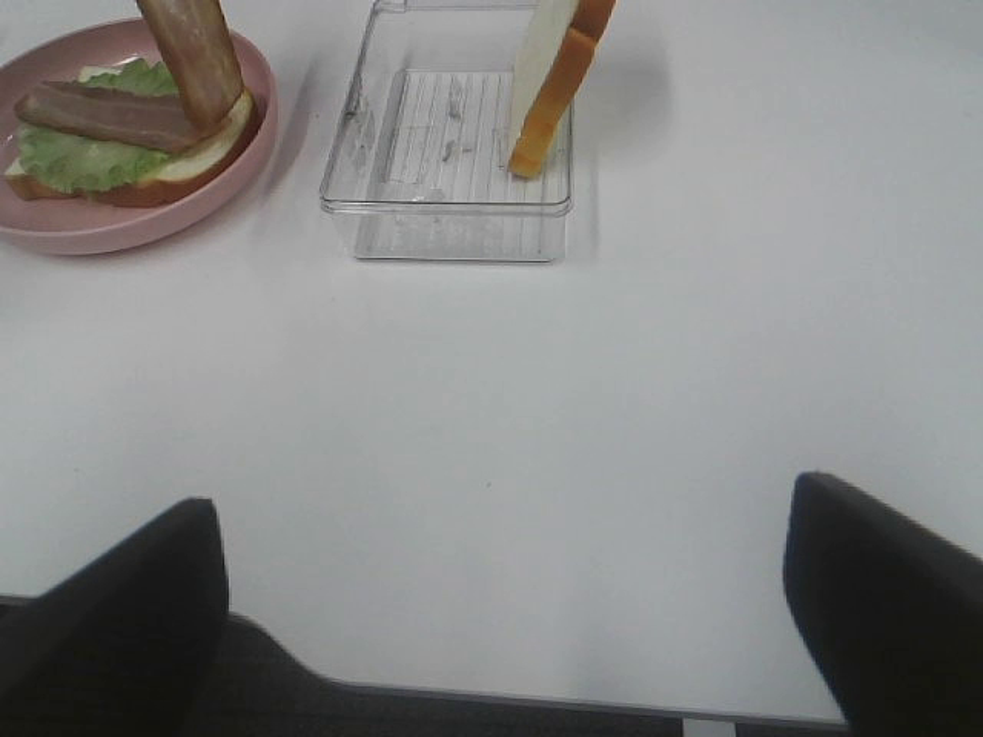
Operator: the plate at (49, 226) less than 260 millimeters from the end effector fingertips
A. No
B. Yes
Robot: A. No
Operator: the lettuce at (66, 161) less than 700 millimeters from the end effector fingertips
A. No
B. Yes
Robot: B. Yes
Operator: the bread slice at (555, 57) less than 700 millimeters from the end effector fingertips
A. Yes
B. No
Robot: A. Yes
